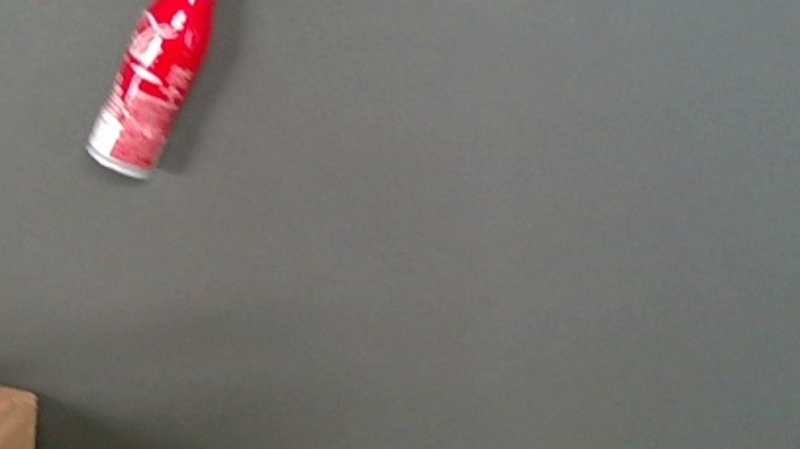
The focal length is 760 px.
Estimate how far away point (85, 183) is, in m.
0.623
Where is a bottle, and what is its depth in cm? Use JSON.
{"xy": [165, 57], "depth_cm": 54.0}
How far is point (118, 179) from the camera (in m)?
0.621
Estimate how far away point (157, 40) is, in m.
0.536
